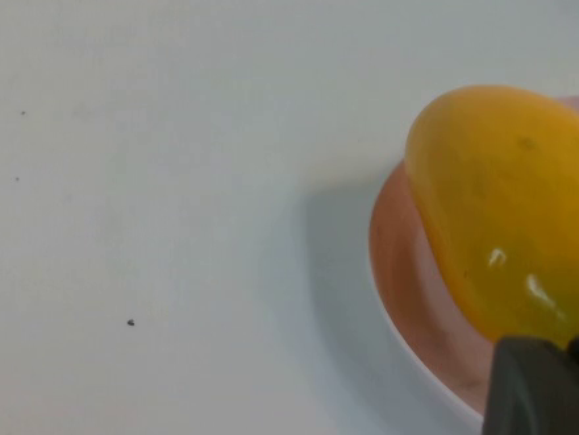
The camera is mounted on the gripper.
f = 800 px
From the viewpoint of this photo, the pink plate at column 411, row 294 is 0.281 metres away.
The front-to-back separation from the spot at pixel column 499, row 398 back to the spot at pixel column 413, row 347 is 0.149 metres.
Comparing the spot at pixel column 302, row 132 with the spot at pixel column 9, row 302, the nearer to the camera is the spot at pixel column 9, row 302.
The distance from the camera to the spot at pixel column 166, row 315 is 0.281 metres.
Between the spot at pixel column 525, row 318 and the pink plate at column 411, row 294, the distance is 0.066 metres.
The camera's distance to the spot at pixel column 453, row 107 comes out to 0.270 metres.
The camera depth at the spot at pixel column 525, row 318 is 0.219 metres.
